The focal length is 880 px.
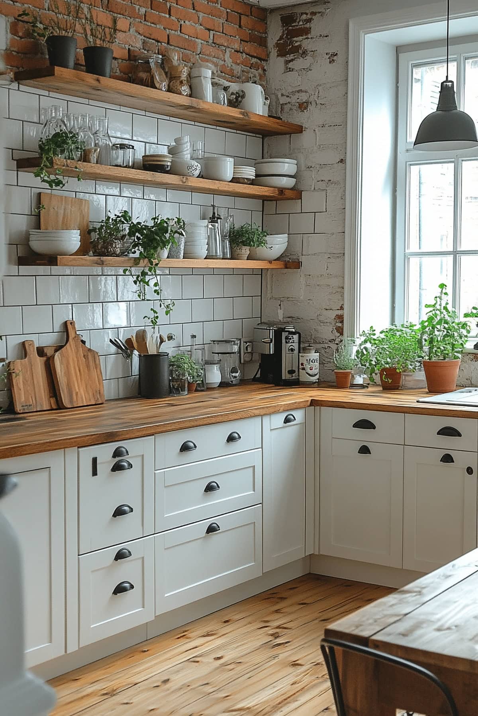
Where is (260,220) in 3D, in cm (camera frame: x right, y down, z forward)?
(13, -81, 519)

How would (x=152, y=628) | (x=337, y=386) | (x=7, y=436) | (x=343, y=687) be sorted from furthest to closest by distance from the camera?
(x=337, y=386)
(x=152, y=628)
(x=7, y=436)
(x=343, y=687)

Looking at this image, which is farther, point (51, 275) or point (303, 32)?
point (303, 32)

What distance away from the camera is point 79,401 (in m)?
3.88

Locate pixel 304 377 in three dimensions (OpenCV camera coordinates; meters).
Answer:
(0.36, 0.11, 4.82)

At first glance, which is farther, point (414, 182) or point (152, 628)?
point (414, 182)

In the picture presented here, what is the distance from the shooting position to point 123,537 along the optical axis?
336 centimetres

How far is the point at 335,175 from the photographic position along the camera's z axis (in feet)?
16.1

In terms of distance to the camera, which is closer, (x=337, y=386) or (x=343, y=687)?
(x=343, y=687)

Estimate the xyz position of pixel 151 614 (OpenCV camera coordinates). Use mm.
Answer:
(-349, 1027, 3500)

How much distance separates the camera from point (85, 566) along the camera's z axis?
3.21m

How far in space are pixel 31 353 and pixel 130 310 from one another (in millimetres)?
672

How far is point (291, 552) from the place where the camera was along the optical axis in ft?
14.0

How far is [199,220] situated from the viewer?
15.1ft

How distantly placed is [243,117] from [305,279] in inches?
39.8

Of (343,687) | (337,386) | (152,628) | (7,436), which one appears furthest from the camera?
(337,386)

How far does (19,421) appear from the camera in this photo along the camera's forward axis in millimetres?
3447

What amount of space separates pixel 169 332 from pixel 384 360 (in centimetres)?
113

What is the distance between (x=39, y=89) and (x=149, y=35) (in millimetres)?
832

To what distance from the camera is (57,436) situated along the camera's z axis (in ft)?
10.2

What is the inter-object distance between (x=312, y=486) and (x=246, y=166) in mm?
1745

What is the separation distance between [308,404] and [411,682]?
264cm

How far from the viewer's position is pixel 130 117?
419 cm
